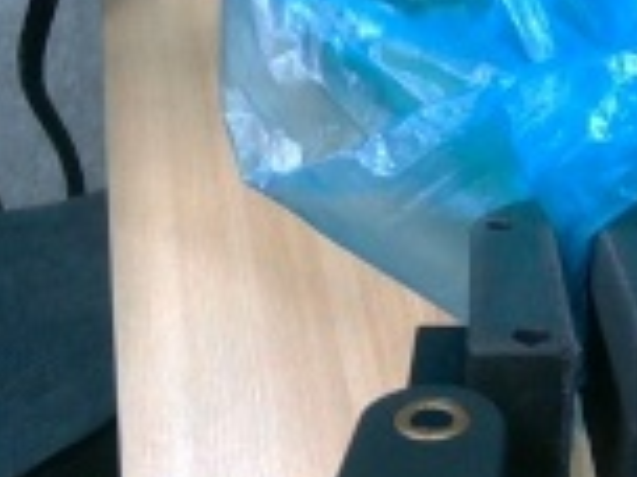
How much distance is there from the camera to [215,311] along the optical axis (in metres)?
0.348

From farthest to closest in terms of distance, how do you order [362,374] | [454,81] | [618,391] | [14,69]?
[14,69] → [362,374] → [454,81] → [618,391]

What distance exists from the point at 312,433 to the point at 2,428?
120 mm

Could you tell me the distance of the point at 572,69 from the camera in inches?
4.15

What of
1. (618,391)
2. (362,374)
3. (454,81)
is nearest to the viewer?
(618,391)

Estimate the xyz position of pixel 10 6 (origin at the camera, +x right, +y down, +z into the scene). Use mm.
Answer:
(-490, -380, 1589)

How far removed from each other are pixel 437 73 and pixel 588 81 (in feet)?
0.080

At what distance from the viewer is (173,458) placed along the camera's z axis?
1.042 feet

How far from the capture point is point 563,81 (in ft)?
0.343

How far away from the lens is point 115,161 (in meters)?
0.406

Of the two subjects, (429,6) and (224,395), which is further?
(224,395)

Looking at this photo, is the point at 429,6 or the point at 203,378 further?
the point at 203,378

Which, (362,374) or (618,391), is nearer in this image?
(618,391)

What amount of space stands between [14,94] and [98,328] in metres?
1.170

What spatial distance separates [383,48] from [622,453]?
72 millimetres

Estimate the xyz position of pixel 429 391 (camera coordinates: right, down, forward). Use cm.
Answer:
(0.9, 1.3, 7.4)

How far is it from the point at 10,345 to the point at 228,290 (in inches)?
3.49

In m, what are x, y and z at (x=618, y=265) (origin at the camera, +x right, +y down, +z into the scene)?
(0.030, 0.003, 0.087)

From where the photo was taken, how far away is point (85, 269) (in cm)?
39.6

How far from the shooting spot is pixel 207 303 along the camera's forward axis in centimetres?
35.2

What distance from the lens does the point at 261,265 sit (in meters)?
0.357

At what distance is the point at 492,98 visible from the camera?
110 millimetres

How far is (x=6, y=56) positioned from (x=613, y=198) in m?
1.534
